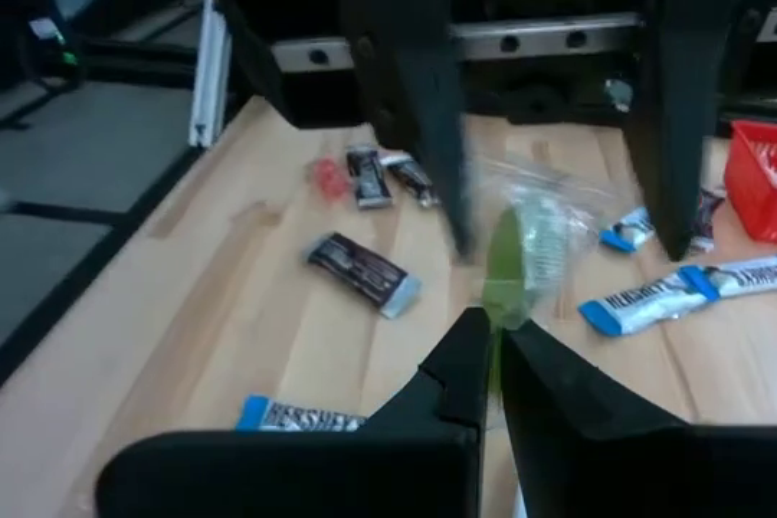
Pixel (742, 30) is 19.8cm above the tabletop.
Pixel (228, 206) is 0.0cm above the tabletop.
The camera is 23.1cm above the tabletop.
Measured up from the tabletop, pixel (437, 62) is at 18.8cm.
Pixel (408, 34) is 19.3cm above the tabletop.
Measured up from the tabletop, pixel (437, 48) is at 19.1cm.
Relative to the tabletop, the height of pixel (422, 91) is 18.4cm.
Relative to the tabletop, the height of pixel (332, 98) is 15.7cm.
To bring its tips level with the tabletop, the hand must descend 14.5cm.
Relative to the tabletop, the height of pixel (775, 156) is 3.4cm.
